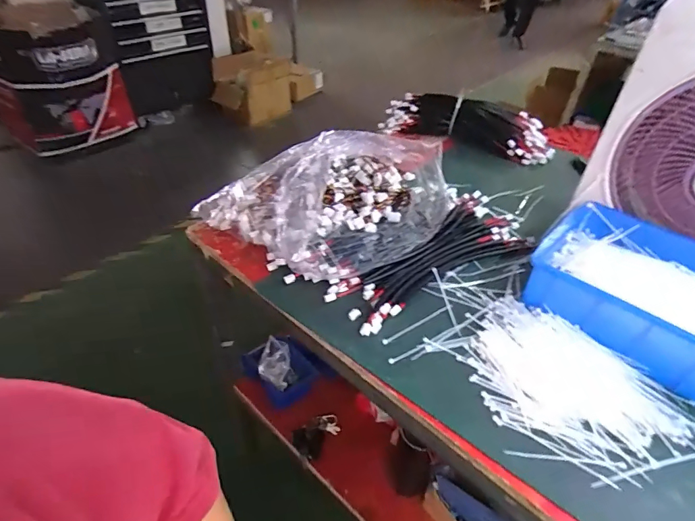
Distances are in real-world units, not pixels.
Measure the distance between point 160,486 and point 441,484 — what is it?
52.8 cm

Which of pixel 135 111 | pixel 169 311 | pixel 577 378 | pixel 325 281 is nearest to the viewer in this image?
pixel 577 378

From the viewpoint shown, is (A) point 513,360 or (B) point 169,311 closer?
(A) point 513,360

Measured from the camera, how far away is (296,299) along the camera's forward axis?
585 mm

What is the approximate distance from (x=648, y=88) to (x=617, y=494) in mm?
495

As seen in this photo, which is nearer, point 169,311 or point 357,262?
point 357,262

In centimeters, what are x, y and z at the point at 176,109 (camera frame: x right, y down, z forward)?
(-100.7, -88.8, 254.3)

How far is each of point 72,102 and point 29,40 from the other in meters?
0.31

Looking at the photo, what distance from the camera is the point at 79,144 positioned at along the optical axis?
2256 millimetres

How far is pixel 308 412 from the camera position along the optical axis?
0.90 metres

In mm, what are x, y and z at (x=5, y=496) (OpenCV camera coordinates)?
(-144, 99, 182)

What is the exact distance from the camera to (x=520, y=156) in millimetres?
913

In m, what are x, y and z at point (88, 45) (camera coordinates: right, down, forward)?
(-1.135, -0.943, 1.895)

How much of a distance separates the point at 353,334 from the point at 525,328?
8.60 inches

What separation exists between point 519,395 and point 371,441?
45.6cm

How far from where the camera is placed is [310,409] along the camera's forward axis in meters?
0.90

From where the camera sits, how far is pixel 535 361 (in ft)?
1.67

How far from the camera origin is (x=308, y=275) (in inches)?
23.97

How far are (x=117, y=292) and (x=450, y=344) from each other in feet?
4.64

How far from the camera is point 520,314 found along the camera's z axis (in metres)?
0.56

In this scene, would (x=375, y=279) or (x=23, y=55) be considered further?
(x=23, y=55)

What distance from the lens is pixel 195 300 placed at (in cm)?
148.5

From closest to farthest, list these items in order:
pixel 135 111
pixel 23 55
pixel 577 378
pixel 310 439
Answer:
pixel 577 378, pixel 310 439, pixel 23 55, pixel 135 111
